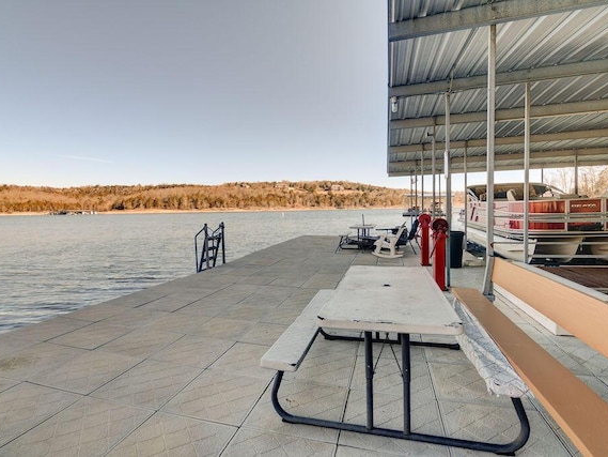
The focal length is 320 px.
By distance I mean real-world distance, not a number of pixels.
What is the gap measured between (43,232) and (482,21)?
50.4 m

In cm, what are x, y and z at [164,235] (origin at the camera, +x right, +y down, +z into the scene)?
(-1449, 78, 3298)

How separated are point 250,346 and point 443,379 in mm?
1862

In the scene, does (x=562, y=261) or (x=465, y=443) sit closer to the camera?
(x=465, y=443)

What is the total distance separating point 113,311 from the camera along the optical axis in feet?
15.4

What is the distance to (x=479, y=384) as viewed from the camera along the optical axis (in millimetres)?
2558

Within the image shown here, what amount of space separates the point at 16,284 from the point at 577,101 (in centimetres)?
1812

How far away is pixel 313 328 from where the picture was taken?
2.51 meters

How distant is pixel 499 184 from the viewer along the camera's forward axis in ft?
37.3

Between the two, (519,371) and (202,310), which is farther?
(202,310)

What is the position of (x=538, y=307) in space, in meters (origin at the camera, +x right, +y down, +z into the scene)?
(1.87, 0.63, 2.64)

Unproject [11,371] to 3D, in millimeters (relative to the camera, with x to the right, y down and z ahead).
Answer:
(-2660, 1300, 2863)

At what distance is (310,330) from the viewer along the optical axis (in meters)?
2.47

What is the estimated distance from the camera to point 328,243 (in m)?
13.0

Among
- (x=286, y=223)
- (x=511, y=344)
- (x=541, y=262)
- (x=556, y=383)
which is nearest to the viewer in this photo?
(x=556, y=383)

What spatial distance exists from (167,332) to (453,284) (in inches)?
188

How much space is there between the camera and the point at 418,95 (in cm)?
681

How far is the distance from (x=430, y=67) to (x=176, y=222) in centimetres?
6863

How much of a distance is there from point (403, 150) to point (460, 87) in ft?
21.4

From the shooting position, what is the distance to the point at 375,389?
252cm

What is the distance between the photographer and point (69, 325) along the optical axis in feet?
13.4

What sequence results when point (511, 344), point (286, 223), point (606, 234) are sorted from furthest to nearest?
point (286, 223) → point (606, 234) → point (511, 344)
